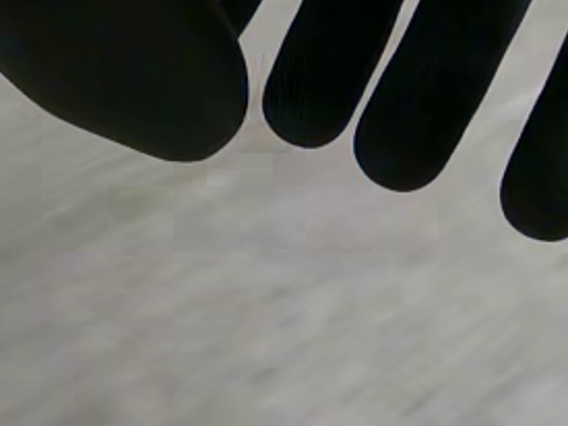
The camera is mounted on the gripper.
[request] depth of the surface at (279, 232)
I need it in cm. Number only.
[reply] 61.1
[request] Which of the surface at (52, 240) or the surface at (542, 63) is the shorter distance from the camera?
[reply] surface at (52, 240)
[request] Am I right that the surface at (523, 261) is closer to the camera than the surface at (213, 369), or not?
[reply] no
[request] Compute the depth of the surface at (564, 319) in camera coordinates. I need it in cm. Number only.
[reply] 62.9
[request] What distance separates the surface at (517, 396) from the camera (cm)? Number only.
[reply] 59.2
